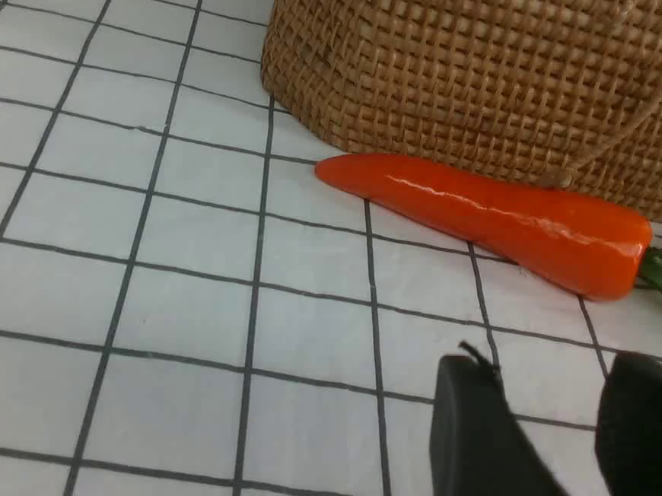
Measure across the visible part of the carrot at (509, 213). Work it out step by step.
Actual size: about 12.8 cm
Opposite edges: (358, 154), (639, 265)
Size in pixels = sqrt((639 - 358)^2 + (265 - 154)^2) = 302 px
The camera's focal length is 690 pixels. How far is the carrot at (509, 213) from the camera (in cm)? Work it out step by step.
Distance = focal length * actual size / size in pixels = 690 * 12.8 / 302 = 29.2 cm
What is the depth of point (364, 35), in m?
0.296
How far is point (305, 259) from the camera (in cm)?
29.3
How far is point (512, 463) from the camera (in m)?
0.086
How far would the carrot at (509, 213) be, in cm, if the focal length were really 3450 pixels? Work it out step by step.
Distance = focal length * actual size / size in pixels = 3450 * 12.8 / 302 = 146.2 cm
